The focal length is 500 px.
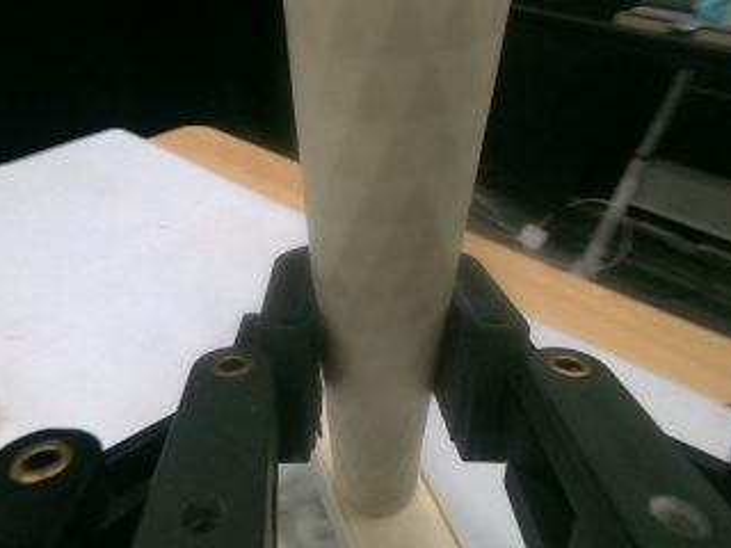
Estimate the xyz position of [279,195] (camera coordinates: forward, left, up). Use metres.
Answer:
(0.431, 0.075, 0.069)

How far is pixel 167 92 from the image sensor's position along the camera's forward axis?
111.3 cm

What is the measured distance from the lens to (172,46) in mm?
1078

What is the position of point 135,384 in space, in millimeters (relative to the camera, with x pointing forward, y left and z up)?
(238, 114, -55)

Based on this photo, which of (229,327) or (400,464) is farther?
(229,327)

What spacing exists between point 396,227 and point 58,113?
107.2cm

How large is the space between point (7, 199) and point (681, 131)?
1.453 m

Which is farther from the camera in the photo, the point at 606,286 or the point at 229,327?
the point at 606,286

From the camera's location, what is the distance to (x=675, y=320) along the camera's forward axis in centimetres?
36.5

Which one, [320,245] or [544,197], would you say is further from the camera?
[544,197]

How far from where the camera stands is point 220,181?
1.333 ft

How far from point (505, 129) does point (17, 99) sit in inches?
54.29

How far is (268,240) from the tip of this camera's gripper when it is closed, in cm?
24.8

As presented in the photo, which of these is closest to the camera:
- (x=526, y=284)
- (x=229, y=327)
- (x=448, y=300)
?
(x=448, y=300)

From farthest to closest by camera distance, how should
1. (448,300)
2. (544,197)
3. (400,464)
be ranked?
1. (544,197)
2. (400,464)
3. (448,300)

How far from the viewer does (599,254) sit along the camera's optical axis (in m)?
1.468

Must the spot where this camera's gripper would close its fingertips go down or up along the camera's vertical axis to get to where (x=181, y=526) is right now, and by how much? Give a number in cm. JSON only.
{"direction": "down", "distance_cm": 1.7}

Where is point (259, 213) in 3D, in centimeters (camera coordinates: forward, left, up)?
(37.6, 8.2, 4.6)

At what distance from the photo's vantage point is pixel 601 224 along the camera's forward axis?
1.456m

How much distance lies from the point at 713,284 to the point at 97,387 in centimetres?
181.4

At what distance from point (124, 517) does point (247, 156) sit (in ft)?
1.511

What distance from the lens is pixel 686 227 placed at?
143.6 cm

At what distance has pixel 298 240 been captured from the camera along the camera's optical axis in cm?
35.3

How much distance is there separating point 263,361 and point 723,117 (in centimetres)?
150.3

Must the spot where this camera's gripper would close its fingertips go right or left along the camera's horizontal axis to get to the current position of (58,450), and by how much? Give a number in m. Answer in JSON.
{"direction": "left", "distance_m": 0.038}

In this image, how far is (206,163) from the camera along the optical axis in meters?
0.464

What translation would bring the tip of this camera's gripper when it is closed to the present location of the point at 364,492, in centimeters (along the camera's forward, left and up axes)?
(1.9, 0.2, -5.1)
